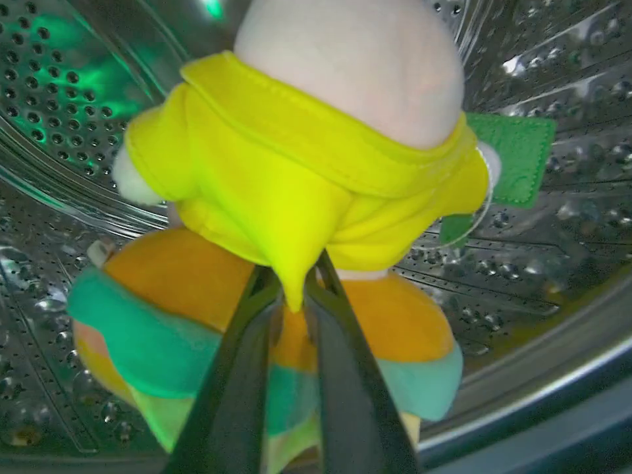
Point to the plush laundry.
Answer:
(305, 184)

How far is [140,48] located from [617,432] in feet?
1.251

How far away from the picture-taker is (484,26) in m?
0.283

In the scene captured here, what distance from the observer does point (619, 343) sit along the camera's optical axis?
12.3 centimetres

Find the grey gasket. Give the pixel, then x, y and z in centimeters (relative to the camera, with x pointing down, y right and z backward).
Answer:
(607, 421), at (6.6, 10.4, -11.5)

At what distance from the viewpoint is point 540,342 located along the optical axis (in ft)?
0.493

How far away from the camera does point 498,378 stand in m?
0.152

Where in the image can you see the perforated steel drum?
[1, 131]

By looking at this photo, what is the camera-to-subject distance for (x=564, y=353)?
13.9 centimetres

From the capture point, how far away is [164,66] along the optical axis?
0.917ft

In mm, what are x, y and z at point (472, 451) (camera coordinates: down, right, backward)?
(89, 65, -136)

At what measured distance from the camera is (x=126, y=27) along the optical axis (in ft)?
0.832

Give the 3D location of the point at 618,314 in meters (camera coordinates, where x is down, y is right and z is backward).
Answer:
(0.031, 0.121, -0.130)

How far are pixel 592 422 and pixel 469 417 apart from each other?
4.4 centimetres

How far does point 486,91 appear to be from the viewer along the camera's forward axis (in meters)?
0.296
